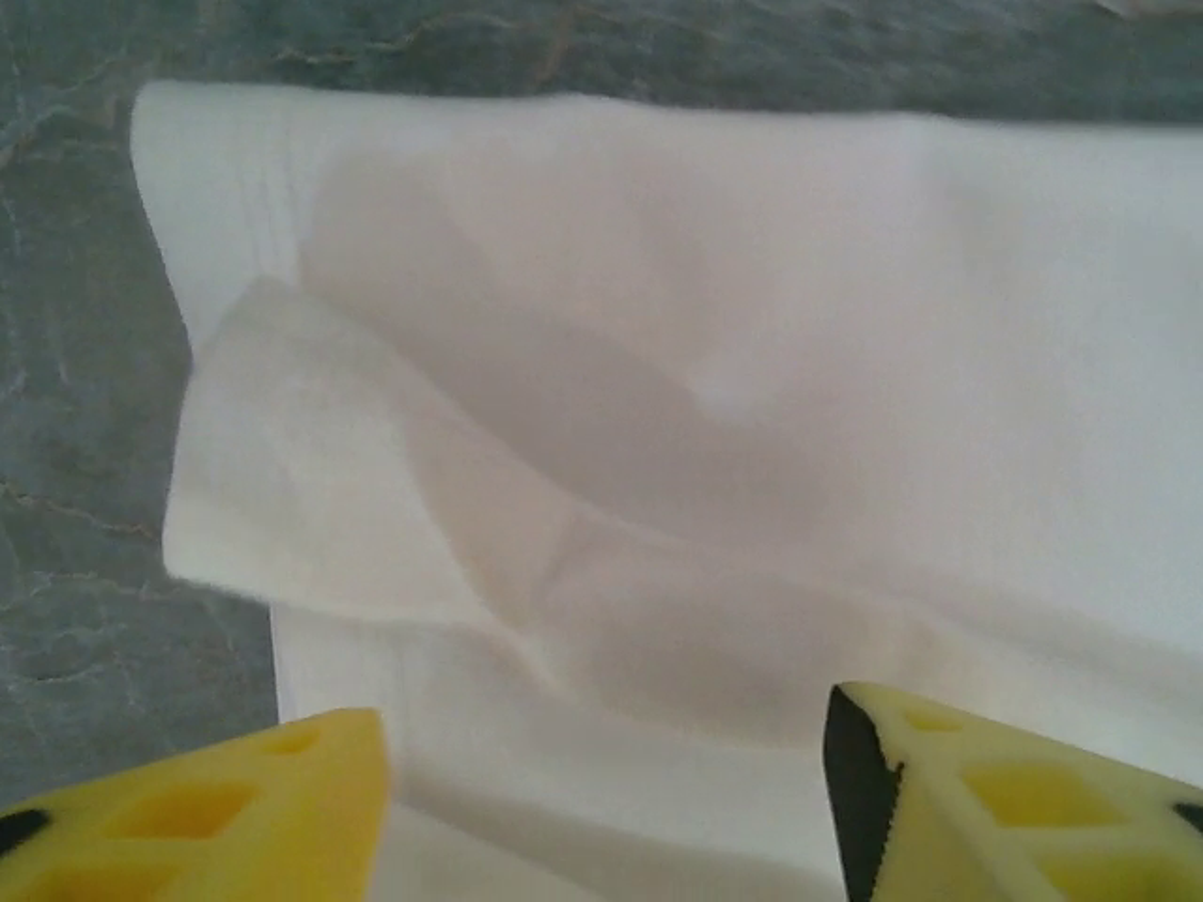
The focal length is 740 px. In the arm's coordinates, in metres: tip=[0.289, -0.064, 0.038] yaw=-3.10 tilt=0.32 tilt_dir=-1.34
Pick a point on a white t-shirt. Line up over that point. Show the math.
White t-shirt: at (752, 376)
Spot straight below the gripper: (614, 642)
Error right in the picture ≈ 0.022 m
Error up in the picture ≈ 0.043 m
Picture right, in the arm's axes = (cos(yaw), sin(yaw)) = (cos(-3.10), sin(-3.10)) = (-0.999, -0.042)
Picture up, in the arm's axes = (-sin(yaw), cos(yaw)) = (0.042, -0.999)
Move = error right × picture right + error up × picture up = 0.022 × (-0.999, -0.042) + 0.043 × (0.042, -0.999) = (-0.020, -0.044) m
New position = tip + move = (0.289, -0.064) + (-0.020, -0.044) = (0.269, -0.108) m
Length of the move = √((-0.020)² + (-0.044)²) = 0.048 m
Lined up already (within 0.02 m)? 0.048 ≥ 0.02, so no
